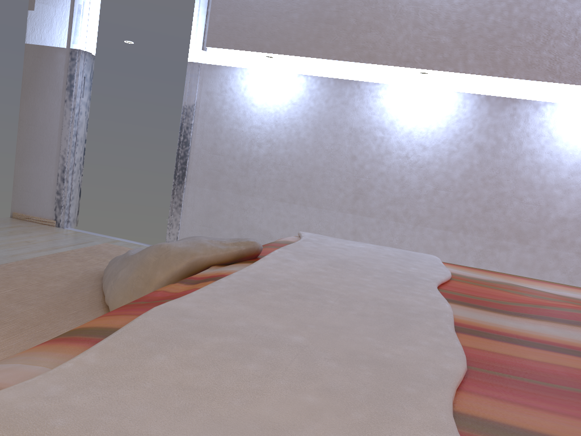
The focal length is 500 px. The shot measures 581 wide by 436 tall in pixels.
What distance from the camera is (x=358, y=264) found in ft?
4.63

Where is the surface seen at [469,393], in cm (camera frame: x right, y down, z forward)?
(25, 24, 70)

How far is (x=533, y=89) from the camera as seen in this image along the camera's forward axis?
114 inches

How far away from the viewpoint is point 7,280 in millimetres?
1453

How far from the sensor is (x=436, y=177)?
306cm

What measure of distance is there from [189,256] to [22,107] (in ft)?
10.3

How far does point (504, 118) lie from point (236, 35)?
1677mm

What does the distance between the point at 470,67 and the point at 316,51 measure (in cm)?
87

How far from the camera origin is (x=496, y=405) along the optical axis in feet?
2.20

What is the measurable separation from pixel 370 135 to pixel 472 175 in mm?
656

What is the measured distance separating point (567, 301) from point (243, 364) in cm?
117

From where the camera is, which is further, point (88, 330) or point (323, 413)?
point (88, 330)

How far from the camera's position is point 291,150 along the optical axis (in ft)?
10.7

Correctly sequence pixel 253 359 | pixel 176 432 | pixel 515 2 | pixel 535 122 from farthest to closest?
pixel 535 122 > pixel 515 2 > pixel 253 359 > pixel 176 432

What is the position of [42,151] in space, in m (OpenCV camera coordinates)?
(-1.85, -0.49, 3.76)

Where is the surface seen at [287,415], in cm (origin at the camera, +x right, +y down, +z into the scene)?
(0, 21, 54)

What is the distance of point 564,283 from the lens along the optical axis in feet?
9.59

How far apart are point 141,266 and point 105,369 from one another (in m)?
0.78

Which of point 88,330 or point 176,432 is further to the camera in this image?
point 88,330

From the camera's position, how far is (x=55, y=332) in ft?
3.77

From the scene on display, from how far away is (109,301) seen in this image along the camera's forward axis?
1.32 metres

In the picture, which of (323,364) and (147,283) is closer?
(323,364)

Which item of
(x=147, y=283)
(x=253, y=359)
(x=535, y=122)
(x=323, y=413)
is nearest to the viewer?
(x=323, y=413)
